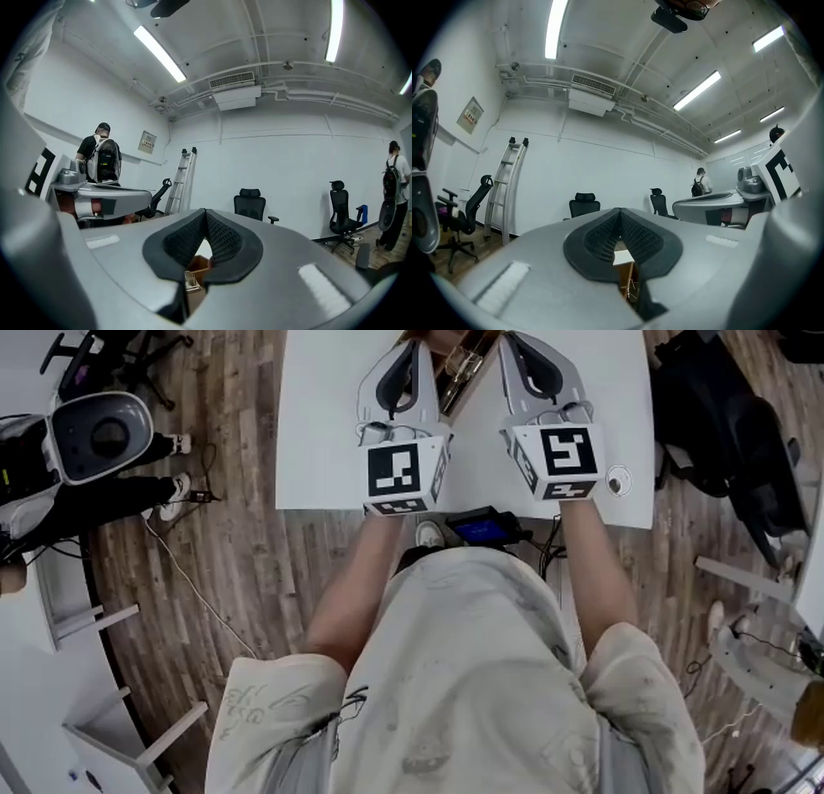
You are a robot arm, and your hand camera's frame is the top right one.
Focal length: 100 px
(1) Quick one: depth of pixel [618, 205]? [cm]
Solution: 69.1 cm
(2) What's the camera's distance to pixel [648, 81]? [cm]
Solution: 65.8 cm
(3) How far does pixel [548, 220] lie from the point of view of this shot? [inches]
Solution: 18.1 in
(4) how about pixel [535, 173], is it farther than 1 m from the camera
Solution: No
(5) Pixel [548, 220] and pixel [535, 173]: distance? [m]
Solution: 0.304 m
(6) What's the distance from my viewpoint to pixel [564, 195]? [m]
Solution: 0.551 m
